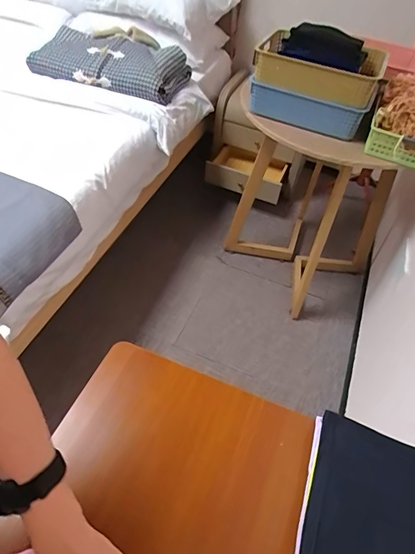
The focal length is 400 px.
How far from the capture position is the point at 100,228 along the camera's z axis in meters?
1.282

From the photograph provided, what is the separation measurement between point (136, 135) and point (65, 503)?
1.287 metres

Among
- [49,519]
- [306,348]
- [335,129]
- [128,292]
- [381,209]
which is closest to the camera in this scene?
[49,519]

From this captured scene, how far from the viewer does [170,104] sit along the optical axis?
1.623 m

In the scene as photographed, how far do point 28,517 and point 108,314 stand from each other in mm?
1643

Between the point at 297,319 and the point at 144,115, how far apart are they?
1030mm

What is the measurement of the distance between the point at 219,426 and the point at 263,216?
164.6 cm

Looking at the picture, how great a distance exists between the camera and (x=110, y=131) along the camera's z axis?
1586 mm

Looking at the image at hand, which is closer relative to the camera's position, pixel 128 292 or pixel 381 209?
pixel 381 209

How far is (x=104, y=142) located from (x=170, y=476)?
4.408 ft

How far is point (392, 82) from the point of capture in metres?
1.204

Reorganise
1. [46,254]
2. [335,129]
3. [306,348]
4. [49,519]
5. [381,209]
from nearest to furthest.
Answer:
[49,519]
[46,254]
[335,129]
[381,209]
[306,348]

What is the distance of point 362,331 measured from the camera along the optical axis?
173.6 centimetres

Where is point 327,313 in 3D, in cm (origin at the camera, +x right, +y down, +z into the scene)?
(52.8, 16.1, 176.6)

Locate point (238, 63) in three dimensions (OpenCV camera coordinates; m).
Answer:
(0.181, -1.233, 2.325)

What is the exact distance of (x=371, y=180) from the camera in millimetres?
2356

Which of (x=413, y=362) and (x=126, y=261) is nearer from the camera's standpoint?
(x=413, y=362)

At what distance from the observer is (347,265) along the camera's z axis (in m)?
1.941

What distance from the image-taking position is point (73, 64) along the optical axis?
1.655 meters

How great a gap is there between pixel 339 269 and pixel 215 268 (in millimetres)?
582

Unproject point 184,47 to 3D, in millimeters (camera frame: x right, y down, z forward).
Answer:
(-99, -1009, 1767)

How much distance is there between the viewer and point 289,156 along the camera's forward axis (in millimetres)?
2072

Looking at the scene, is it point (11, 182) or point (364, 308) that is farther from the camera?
point (364, 308)
